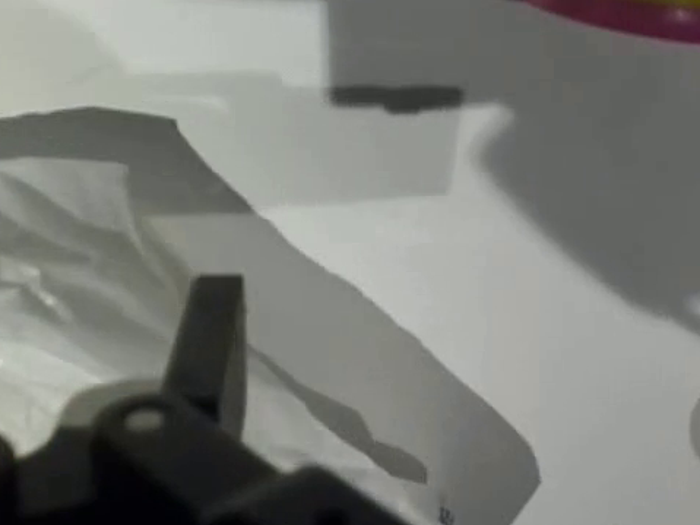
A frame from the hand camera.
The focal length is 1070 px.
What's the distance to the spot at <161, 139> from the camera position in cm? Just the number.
27.1
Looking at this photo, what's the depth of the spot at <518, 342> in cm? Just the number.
31.3
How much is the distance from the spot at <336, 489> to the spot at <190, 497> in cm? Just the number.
1.4
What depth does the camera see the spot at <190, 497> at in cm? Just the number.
10.1
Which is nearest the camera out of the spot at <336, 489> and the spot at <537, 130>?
spot at <336, 489>
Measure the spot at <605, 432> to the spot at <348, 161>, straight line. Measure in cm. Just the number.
12.3
